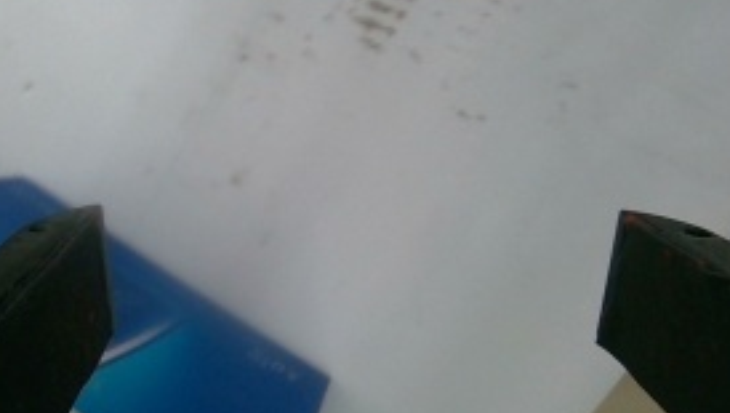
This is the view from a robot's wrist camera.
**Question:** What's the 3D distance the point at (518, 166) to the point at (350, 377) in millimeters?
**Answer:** about 165 mm

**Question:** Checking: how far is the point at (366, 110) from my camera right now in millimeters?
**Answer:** about 355 mm

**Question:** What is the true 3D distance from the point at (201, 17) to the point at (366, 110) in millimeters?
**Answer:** about 121 mm

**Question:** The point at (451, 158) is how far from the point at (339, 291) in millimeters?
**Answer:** about 107 mm

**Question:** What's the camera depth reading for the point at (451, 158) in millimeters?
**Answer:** about 355 mm

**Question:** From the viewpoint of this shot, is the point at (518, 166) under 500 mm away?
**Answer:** yes

